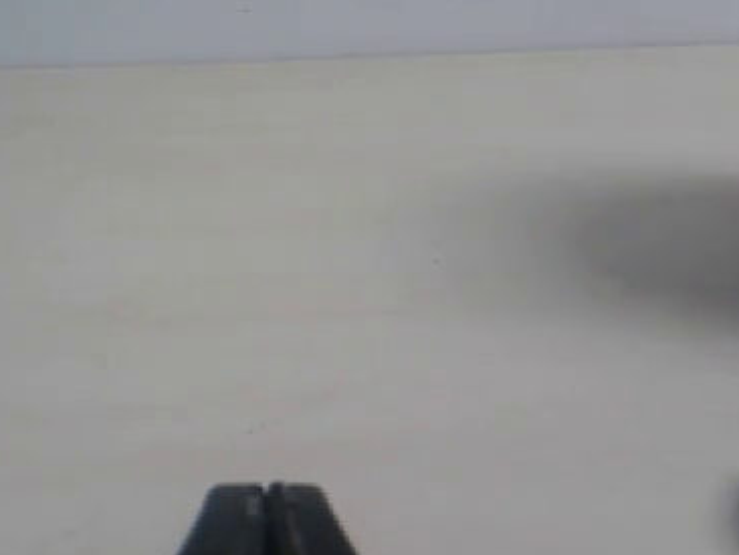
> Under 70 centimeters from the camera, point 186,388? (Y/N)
Y
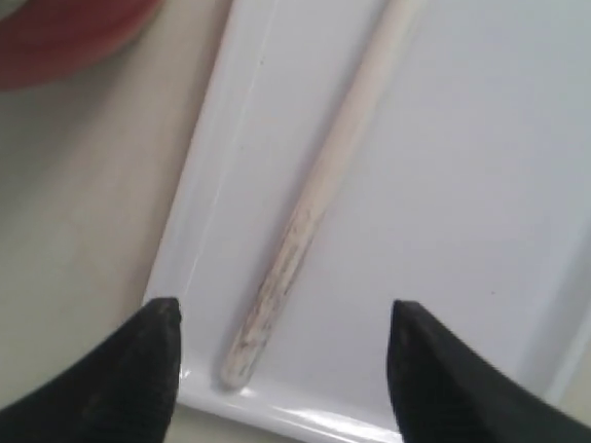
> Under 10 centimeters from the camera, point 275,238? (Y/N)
N
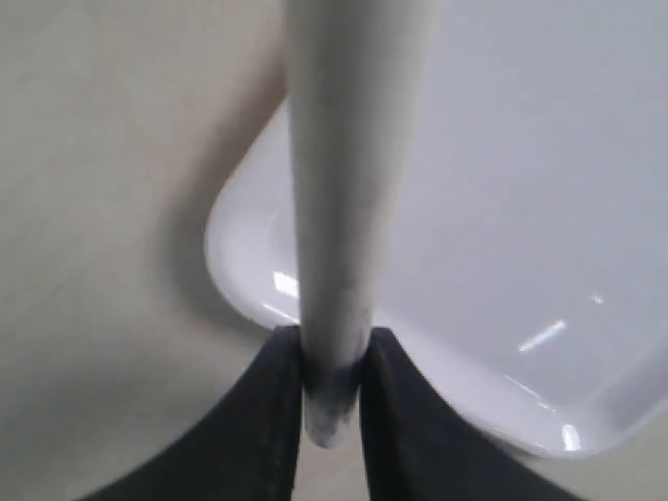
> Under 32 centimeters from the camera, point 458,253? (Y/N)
Y
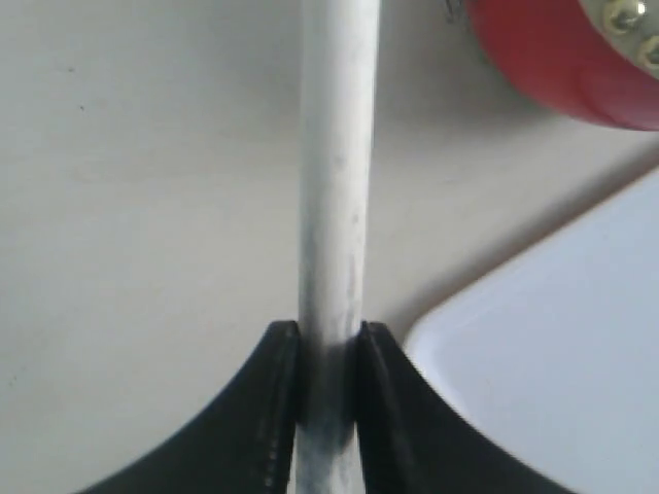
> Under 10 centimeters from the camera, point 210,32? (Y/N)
N
